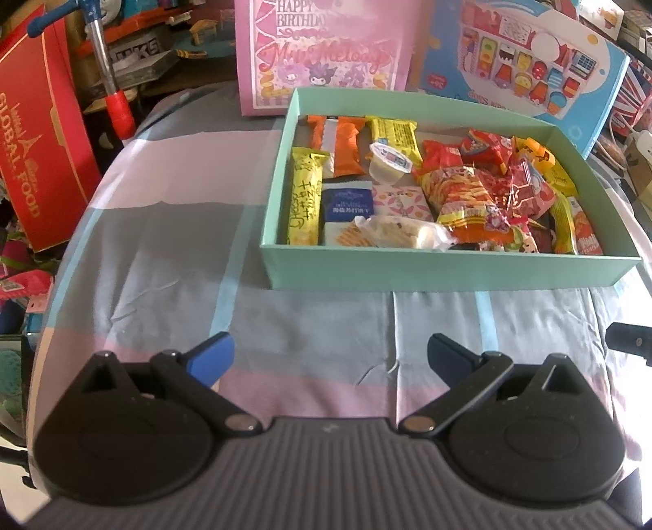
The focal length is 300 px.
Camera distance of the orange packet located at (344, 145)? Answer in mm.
302
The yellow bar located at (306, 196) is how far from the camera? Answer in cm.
25.3
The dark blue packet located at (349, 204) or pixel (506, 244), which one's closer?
pixel (506, 244)
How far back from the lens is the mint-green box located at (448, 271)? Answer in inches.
8.3
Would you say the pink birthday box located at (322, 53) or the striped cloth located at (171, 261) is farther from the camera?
pink birthday box
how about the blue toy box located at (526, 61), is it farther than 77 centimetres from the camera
No
